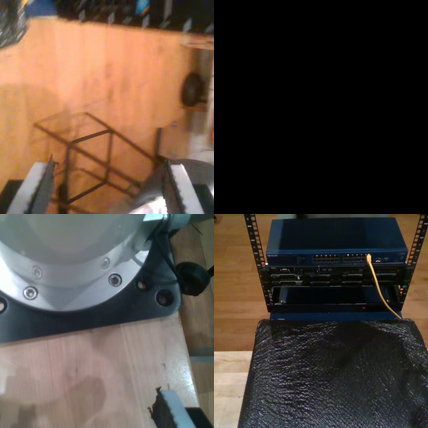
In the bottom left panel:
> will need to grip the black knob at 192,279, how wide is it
Approximately 23 millimeters.
